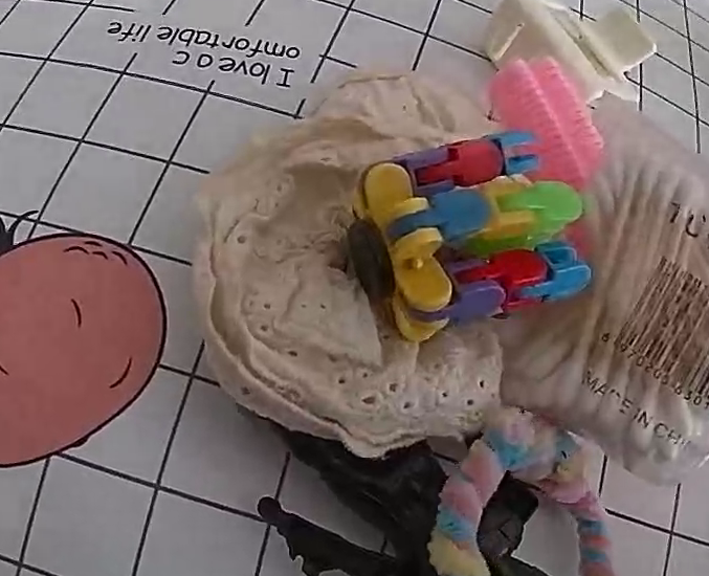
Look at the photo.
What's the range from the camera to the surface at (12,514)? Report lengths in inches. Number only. 5.3
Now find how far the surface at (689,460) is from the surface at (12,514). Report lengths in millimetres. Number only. 161
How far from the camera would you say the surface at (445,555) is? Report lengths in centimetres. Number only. 12.0
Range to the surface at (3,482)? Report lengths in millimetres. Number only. 139
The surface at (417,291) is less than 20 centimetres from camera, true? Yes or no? Yes
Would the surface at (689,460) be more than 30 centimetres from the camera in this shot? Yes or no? No
